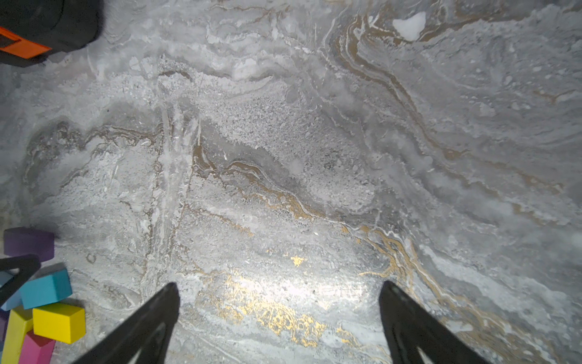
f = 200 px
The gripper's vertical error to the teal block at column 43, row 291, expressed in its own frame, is 12.2 cm down.
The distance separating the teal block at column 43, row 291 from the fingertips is 31.0 cm.
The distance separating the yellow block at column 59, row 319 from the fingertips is 30.1 cm.
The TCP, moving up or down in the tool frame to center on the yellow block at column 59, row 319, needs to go 14.7 cm down.
